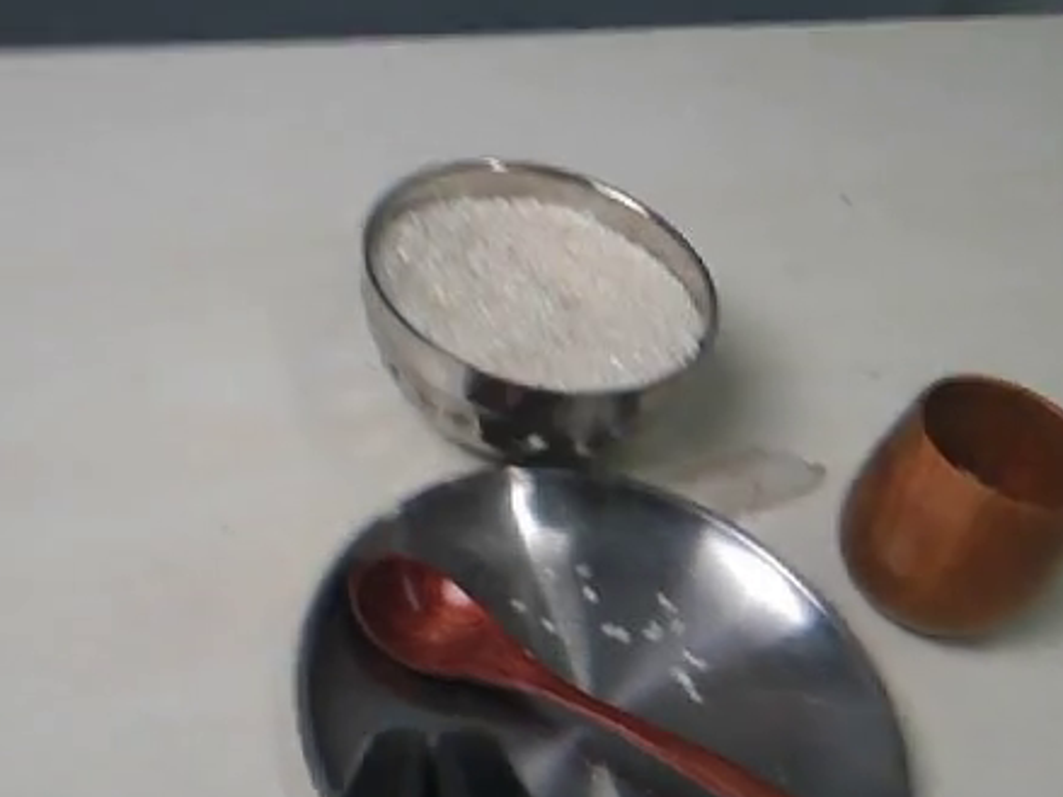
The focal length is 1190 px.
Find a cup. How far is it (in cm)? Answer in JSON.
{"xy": [967, 507], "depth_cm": 41.2}
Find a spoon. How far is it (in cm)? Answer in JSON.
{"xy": [417, 616], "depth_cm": 41.0}
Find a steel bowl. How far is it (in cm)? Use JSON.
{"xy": [509, 422], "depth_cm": 43.1}
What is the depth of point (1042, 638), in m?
0.47
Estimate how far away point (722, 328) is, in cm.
56.8
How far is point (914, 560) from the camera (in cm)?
43.3
